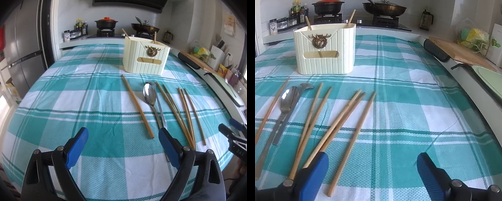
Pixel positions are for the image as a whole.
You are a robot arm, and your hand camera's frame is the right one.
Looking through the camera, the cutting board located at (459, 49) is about 20.5 inches away.
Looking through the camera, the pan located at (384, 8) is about 32.2 inches away.
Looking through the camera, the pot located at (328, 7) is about 32.9 inches away.
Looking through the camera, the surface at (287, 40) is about 28.5 inches away.
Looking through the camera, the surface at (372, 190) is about 5.8 inches away.
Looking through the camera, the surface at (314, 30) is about 11.6 inches away.
